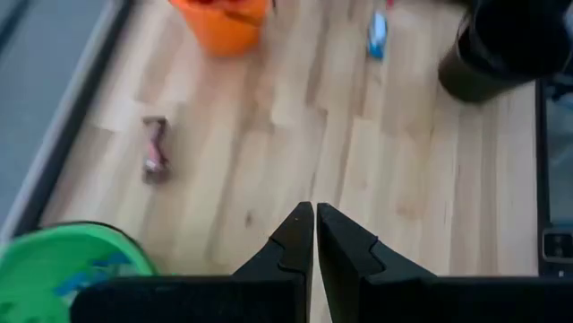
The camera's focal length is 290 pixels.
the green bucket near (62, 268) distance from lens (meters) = 0.33
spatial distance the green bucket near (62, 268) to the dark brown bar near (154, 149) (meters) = 0.18
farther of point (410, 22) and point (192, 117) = point (410, 22)
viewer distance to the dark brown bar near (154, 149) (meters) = 0.41
